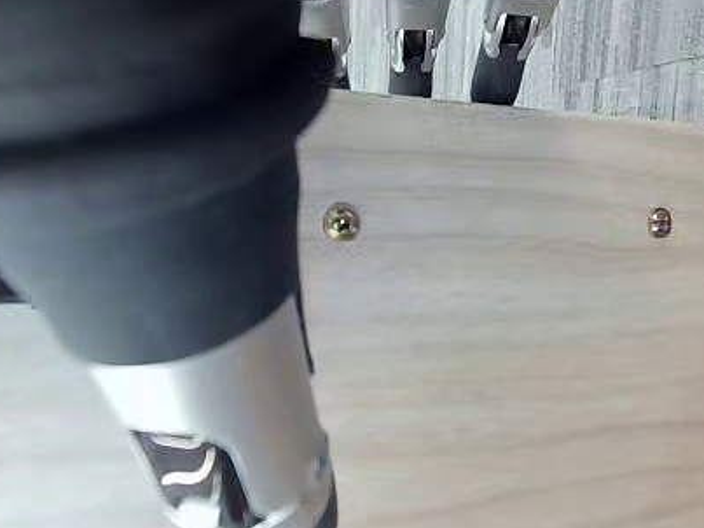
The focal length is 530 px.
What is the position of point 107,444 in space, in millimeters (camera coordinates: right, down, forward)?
(-52, 38, 113)

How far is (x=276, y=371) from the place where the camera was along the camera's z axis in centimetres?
6.6

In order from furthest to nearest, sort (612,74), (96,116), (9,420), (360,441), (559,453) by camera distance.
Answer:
(612,74)
(559,453)
(360,441)
(9,420)
(96,116)

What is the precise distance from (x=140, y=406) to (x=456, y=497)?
0.108 m

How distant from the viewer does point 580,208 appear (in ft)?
0.495

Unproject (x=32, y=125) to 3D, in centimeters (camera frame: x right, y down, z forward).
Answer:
(-2.8, -1.2, 4.6)

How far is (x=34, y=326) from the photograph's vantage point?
0.108 metres

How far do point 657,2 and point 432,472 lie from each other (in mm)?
910

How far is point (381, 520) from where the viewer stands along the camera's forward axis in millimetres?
138

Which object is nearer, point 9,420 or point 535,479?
point 9,420

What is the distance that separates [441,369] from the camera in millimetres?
141

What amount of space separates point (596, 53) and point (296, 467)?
1.002 m

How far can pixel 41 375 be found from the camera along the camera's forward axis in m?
0.109

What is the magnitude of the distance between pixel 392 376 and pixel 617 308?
0.074m

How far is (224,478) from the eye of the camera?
0.069 m

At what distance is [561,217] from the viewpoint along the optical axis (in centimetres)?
14.9

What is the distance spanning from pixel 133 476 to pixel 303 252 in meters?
0.061

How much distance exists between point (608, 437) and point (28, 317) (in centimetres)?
15.7

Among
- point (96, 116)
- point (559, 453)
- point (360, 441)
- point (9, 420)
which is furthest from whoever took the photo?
point (559, 453)

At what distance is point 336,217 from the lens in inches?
5.05

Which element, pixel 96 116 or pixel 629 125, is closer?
pixel 96 116

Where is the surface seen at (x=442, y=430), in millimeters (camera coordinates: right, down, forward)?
(24, 44, 142)

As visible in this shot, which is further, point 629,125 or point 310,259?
point 629,125
